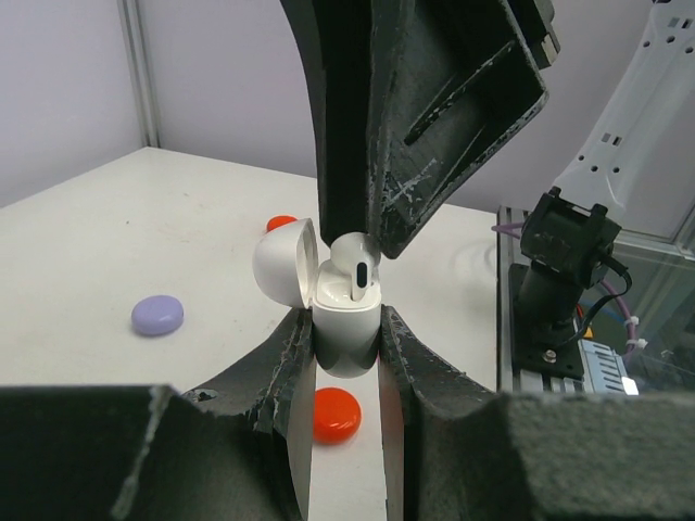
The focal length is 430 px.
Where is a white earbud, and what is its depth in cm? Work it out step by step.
Location: (355, 255)
Endpoints: (343, 234), (370, 284)
Size in pixels = sqrt((370 - 343)^2 + (284 - 234)^2) = 57 px
Real size: about 1.7 cm
Distance from the camera = focal length * real size / size in pixels = 430 * 1.7 / 57 = 12.8 cm
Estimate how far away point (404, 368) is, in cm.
9.0
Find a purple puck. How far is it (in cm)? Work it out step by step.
Location: (158, 315)
Endpoints: (131, 315), (182, 315)
Size in pixels = 182 - 131 = 51 px
Real size: about 4.8 cm
Distance from the camera = focal length * real size / size in pixels = 430 * 4.8 / 51 = 40.5 cm
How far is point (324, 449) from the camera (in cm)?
33.7
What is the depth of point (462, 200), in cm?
79.0
